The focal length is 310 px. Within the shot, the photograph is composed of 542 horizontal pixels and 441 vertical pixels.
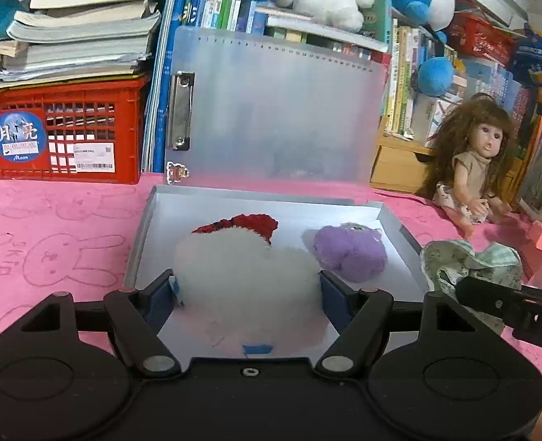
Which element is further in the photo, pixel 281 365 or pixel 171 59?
pixel 171 59

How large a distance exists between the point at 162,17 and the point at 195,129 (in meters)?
0.15

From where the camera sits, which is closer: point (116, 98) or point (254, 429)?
point (254, 429)

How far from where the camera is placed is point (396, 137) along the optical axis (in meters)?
0.53

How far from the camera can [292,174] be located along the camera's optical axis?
0.45m

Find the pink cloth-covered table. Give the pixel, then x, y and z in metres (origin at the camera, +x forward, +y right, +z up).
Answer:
(46, 238), at (0.258, -0.235, -0.023)

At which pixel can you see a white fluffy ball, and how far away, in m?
(246, 271), 0.137 m

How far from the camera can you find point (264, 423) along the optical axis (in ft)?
0.15

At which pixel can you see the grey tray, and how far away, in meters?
(394, 218), 0.377 meters

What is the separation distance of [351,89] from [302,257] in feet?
1.16

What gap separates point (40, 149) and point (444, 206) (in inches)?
25.43

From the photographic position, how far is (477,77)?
496 mm

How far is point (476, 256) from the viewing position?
15.7cm

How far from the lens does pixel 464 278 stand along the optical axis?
0.534 feet

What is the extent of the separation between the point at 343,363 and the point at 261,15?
43.0 cm

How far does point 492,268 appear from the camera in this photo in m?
0.15

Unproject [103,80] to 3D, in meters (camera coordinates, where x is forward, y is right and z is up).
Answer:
(0.297, -0.198, 0.166)

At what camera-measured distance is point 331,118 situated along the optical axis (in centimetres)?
42.9

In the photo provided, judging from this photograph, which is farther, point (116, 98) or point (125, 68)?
point (116, 98)

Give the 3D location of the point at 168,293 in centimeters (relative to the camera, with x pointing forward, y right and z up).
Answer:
(12.5, -4.4, -3.2)
